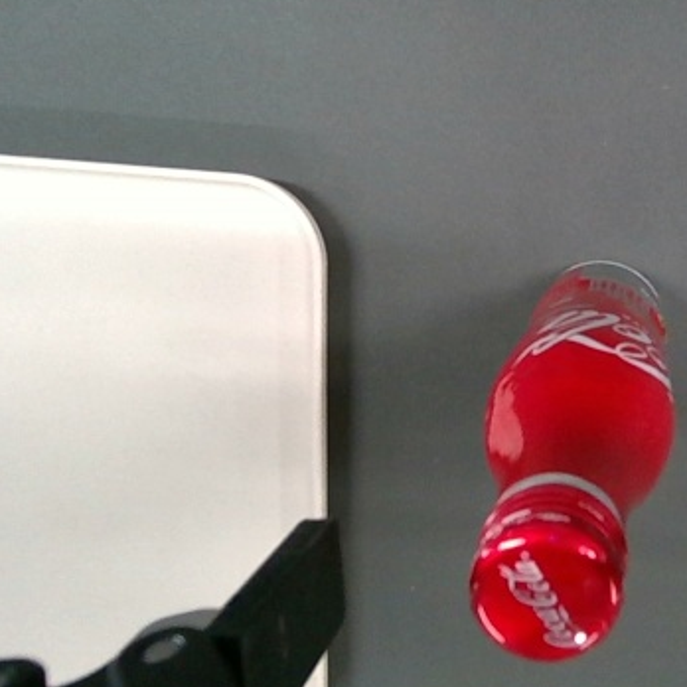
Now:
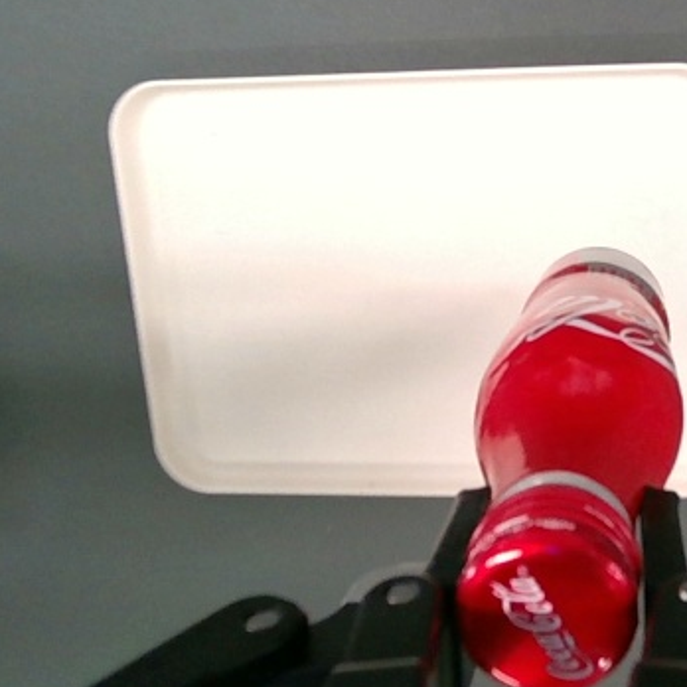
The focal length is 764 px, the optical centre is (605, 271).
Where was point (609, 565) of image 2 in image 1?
moved
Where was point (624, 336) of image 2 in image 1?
moved
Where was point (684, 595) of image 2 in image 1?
on the gripper
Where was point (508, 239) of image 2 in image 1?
[17, 392]
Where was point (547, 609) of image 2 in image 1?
moved
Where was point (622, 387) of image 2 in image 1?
moved
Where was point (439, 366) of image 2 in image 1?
out of view
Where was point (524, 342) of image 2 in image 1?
moved
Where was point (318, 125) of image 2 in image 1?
out of view
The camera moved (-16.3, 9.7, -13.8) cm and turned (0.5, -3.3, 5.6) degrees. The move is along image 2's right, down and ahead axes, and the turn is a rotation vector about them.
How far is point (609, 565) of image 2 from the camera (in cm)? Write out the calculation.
Same point in image 1: it moved, so can't triangulate
Estimated depth ≈ 12.0 cm
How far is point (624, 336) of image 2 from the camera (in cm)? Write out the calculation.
Same point in image 1: it moved, so can't triangulate
Estimated depth ≈ 19.2 cm
